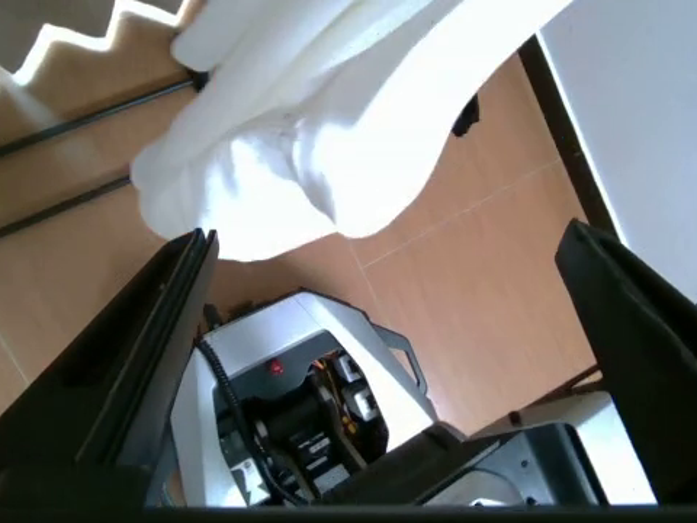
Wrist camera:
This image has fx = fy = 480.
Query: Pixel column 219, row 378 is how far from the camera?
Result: Approximately 0.946 meters.
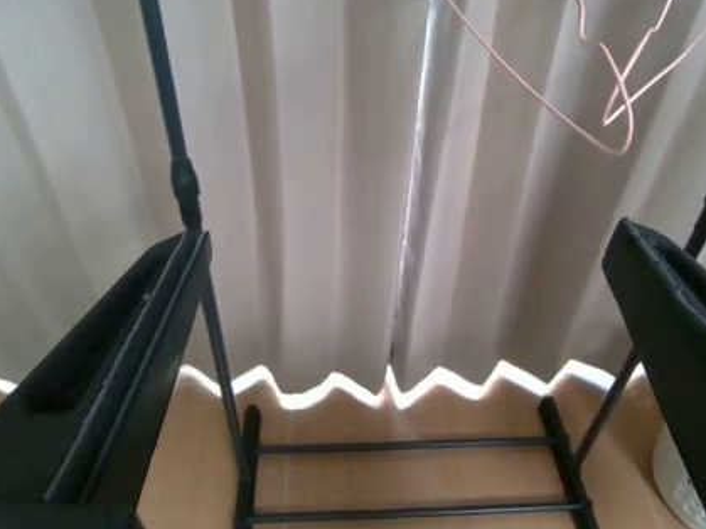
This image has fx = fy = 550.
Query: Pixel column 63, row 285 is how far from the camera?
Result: Approximately 1.216 meters.
